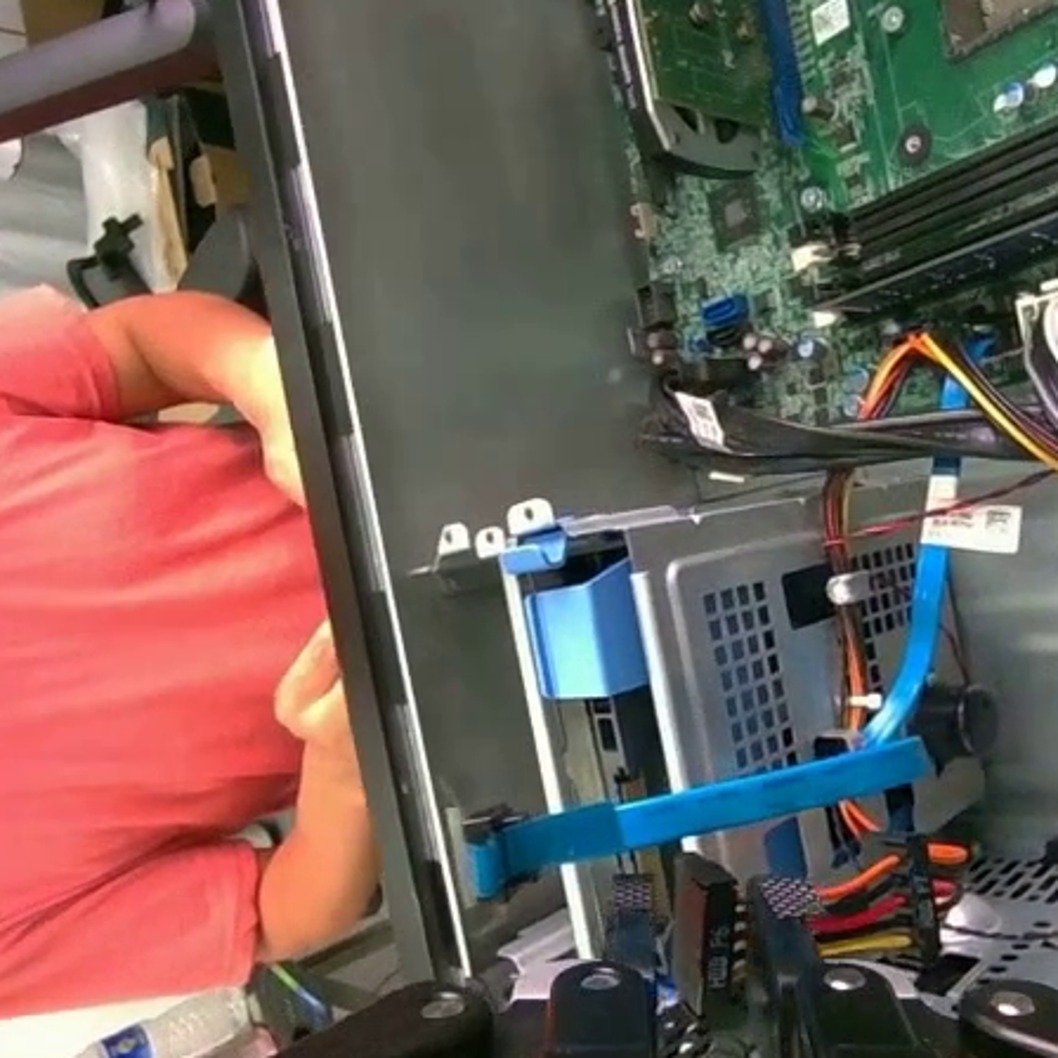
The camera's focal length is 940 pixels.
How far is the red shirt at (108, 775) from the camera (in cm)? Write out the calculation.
Physical span ≈ 46.4 cm
Edge pixels: (108, 364), (108, 997)
Span in pixels = 997 - 364 = 633 px
Distance from the camera = focal length * physical span / span in pixels = 940 * 46.4 / 633 = 68.9 cm
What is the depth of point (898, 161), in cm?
29.5
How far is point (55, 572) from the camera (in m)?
0.637
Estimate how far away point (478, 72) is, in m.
0.325
